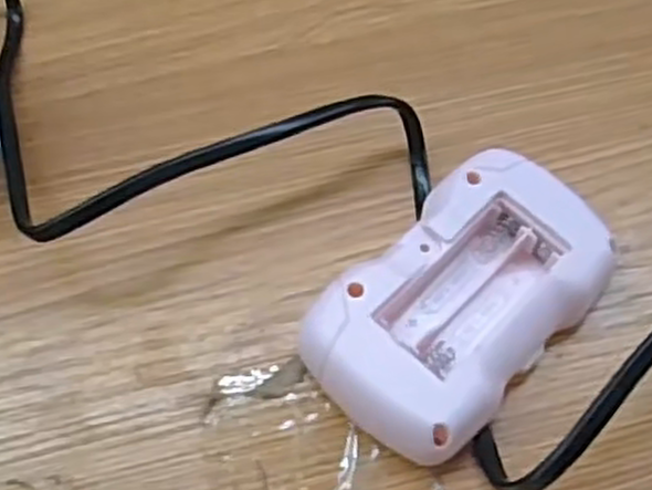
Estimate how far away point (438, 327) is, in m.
0.221
